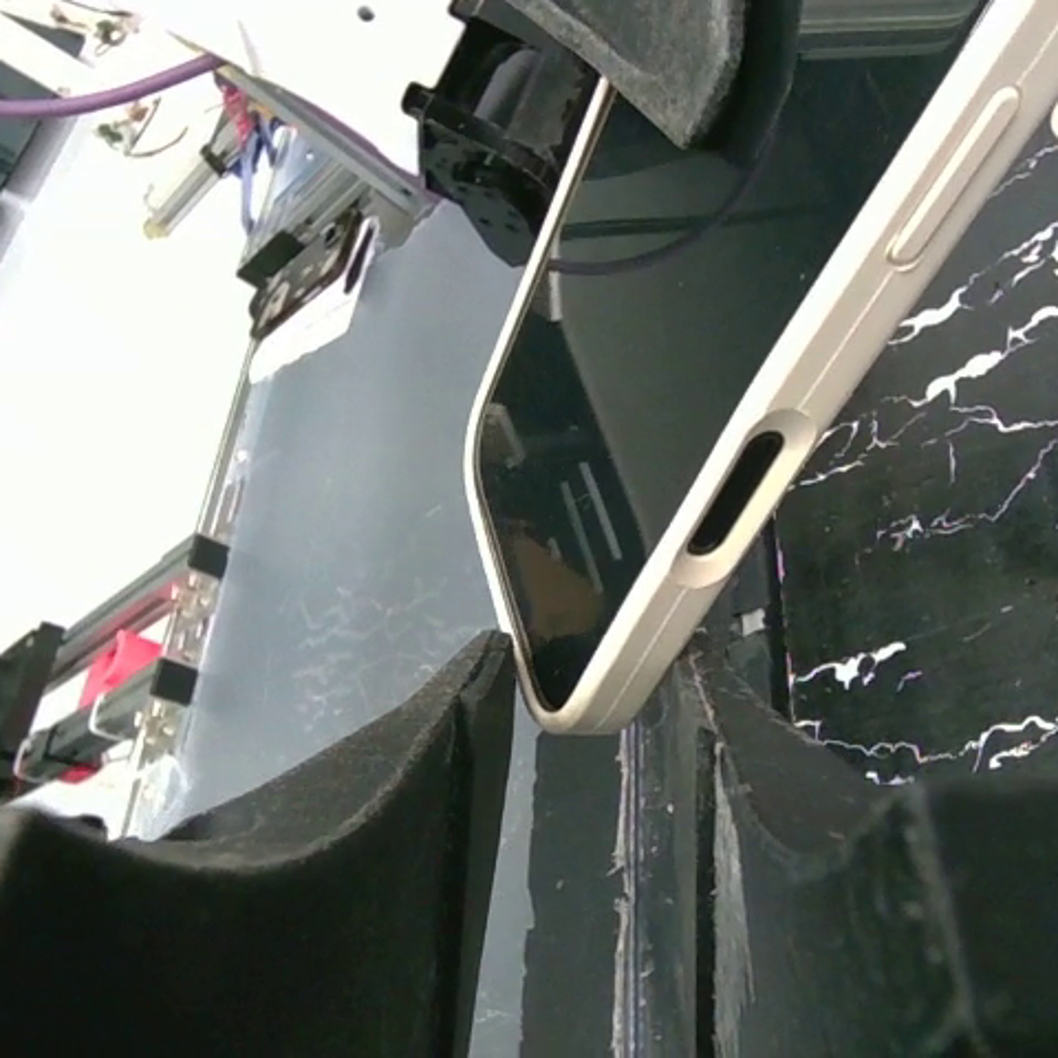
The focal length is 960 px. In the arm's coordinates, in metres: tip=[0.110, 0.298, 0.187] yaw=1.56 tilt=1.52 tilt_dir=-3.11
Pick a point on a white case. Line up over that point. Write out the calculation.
White case: pixel (884, 232)
Going straight down, the gripper lands at: (586, 651)
Error right in the image ≈ 0.073 m
Error up in the image ≈ 0.001 m
Image right, in the arm's axes = (cos(yaw), sin(yaw)) = (cos(1.56), sin(1.56)) = (0.011, 1.000)
Image up, in the arm's axes = (-sin(yaw), cos(yaw)) = (-1.000, 0.011)
Move = error right · image right + error up · image up = 0.073 · (0.011, 1.000) + 0.001 · (-1.000, 0.011) = (0.000, 0.073) m
New position = tip + move = (0.110, 0.298) + (0.000, 0.073) = (0.110, 0.371) m
Distance to move = √(0.000² + 0.073²) = 0.073 m
Lined up already (within 0.02 m)? 0.073 ≥ 0.02, so no
